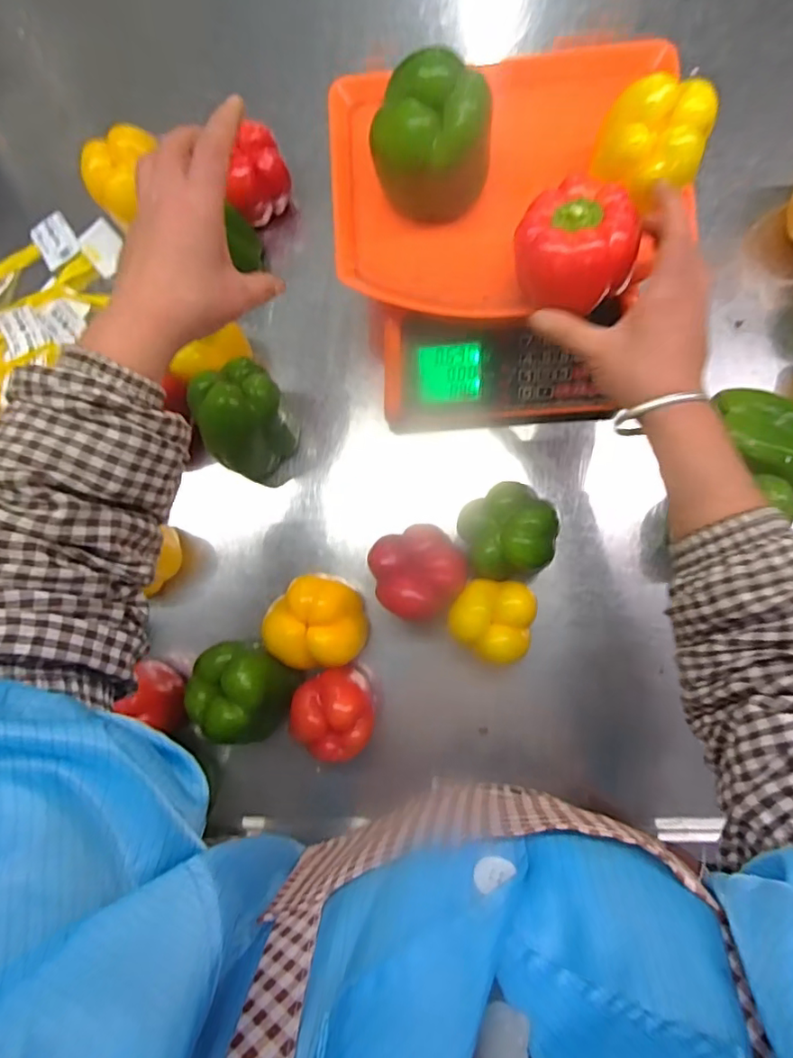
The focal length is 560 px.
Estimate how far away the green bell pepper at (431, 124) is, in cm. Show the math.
Edges: (433, 46), (432, 225)
Actual size ~ 13.3 cm
Size in pixels = sqrt((433 - 432)**2 + (225 - 46)**2) = 179 px
Distance = focal length * actual size / size in pixels = 560 * 13.3 / 179 = 41.6 cm
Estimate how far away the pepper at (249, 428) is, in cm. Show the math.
Edges: (222, 367), (267, 482)
Actual size ~ 11.8 cm
Size in pixels = sqrt((267 - 222)**2 + (482 - 367)**2) = 123 px
Distance = focal length * actual size / size in pixels = 560 * 11.8 / 123 = 53.7 cm
